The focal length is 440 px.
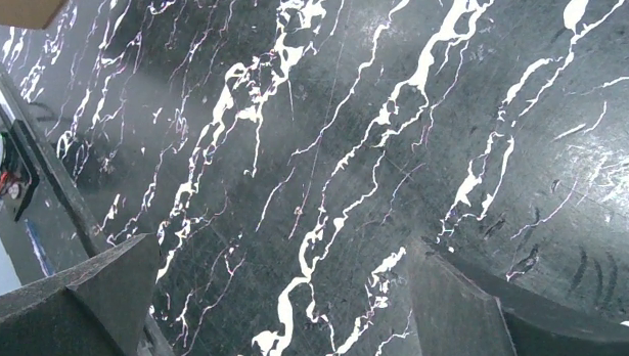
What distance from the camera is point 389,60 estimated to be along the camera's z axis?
268 mm

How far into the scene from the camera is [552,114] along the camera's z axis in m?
0.214

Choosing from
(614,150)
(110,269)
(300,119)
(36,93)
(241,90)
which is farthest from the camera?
(36,93)

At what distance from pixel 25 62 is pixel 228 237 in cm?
45.2

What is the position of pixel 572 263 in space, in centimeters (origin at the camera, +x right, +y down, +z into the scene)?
(11.6, 3.9, 20.1)

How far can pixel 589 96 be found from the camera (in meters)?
0.206

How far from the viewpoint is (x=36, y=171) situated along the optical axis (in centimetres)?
52.4

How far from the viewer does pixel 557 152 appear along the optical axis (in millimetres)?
210

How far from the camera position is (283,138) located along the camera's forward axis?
0.306 metres

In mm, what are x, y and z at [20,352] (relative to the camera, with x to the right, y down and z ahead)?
(-51, 30, 73)

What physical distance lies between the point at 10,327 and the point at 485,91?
224 millimetres

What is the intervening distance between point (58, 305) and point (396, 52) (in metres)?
0.228

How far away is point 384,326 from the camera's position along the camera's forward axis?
0.248 metres

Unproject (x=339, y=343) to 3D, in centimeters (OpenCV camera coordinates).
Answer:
(1.4, 9.9, 26.3)

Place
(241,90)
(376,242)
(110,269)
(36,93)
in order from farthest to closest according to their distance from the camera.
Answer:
(36,93) > (241,90) > (376,242) > (110,269)

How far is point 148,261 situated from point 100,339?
0.122ft

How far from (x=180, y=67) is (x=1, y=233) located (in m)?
0.381

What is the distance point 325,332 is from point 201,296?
0.114 meters

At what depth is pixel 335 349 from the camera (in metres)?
0.263

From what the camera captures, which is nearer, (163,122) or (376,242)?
(376,242)

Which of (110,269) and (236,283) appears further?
(236,283)

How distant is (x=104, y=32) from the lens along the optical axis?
46.6 centimetres

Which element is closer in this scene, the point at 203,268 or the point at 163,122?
the point at 203,268
